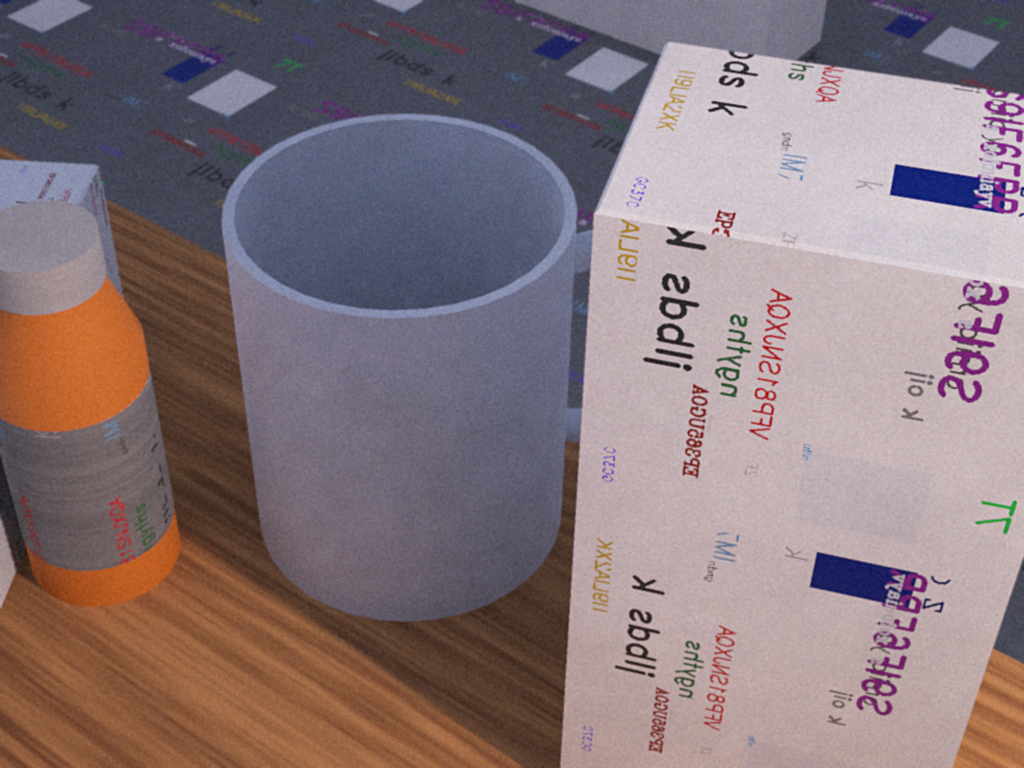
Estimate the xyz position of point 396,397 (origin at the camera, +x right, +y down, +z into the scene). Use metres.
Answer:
(-0.028, 0.003, 0.387)

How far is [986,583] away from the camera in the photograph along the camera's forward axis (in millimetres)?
315

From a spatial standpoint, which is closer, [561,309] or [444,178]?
[561,309]

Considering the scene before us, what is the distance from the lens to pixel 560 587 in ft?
1.49

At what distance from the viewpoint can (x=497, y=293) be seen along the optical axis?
1.242 ft

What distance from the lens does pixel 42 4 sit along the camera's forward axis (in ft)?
6.88

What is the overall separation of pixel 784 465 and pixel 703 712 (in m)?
0.08

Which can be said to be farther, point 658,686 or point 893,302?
point 658,686

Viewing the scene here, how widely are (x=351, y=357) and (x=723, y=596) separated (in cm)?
10.7

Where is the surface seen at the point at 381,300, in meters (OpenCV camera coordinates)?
(-0.039, -0.025, 0.477)

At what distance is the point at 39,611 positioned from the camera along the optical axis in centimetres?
44.3

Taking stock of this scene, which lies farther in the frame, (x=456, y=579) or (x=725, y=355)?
(x=456, y=579)

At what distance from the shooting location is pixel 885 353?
0.938ft

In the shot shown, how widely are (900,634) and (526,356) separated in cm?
11.8

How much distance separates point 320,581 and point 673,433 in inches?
6.34

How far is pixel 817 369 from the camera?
29.2cm

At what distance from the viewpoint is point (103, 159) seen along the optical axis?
5.969ft
